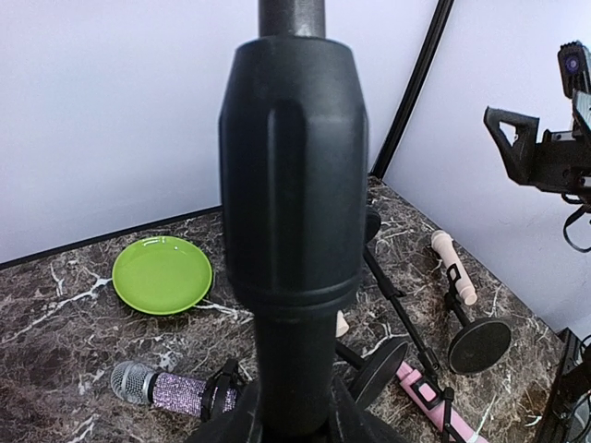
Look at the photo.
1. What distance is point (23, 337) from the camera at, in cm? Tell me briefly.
Along the camera's viewing axis, point (23, 337) is 30.1 cm out.
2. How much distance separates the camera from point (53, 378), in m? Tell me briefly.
In this image, the depth of point (53, 378) is roughly 0.280 m.
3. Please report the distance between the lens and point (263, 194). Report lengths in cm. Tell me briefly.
The camera sees point (263, 194) at a depth of 4.3 cm.
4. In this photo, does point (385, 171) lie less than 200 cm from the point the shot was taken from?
yes
